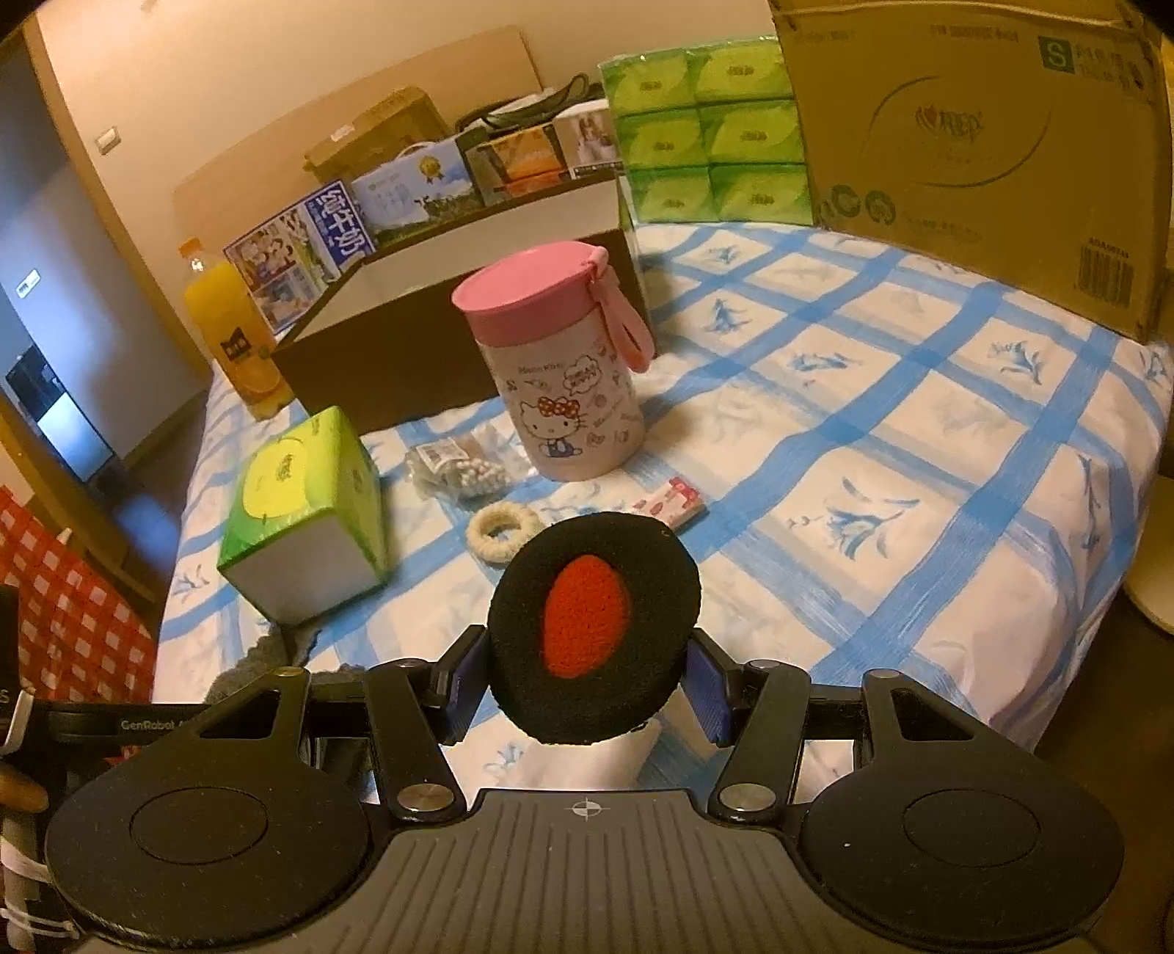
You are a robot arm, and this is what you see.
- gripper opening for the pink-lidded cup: 0.099 meters
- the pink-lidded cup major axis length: 0.154 meters
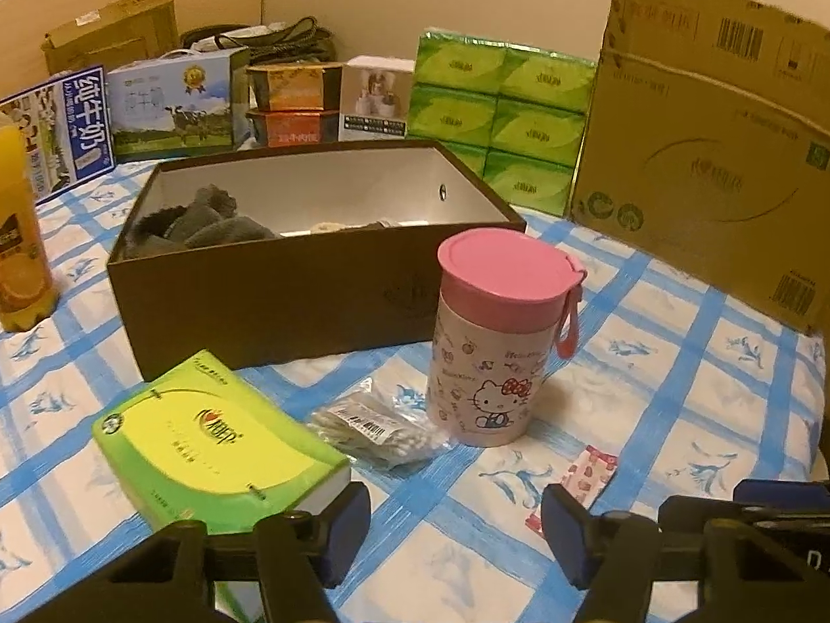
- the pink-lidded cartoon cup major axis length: 0.157 meters
